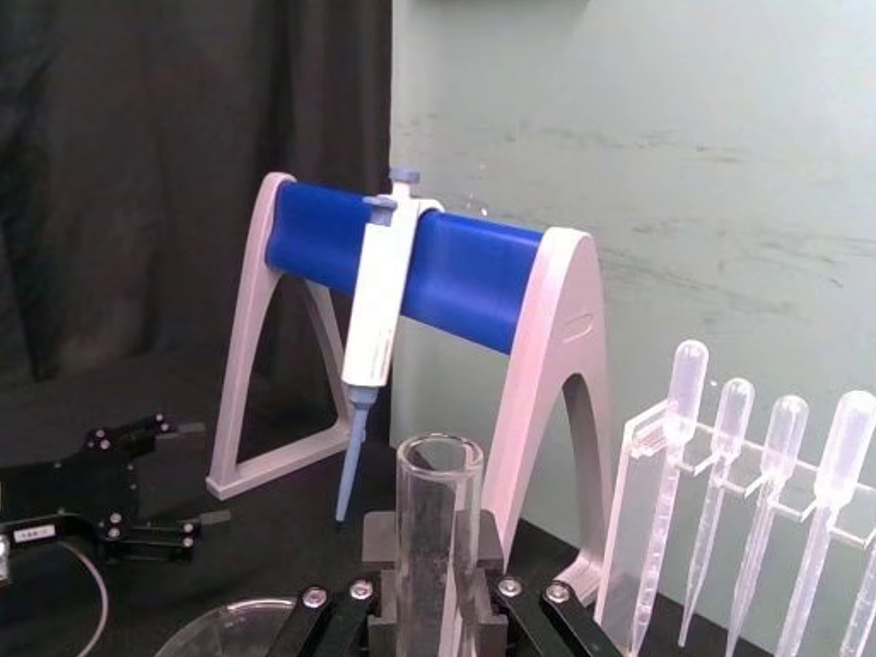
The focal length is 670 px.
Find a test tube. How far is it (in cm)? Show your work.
Position in the image: (438, 512)
Edges: (396, 551), (476, 552)
Size in the image = sqrt((476 - 396)**2 + (552 - 551)**2) = 80 px
Physical size ~ 1.7 cm
Distance from the camera = focal length * physical size / size in the image = 670 * 1.7 / 80 = 14.2 cm
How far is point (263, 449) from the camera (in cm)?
68.6
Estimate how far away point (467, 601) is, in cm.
13.9
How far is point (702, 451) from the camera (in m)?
0.33
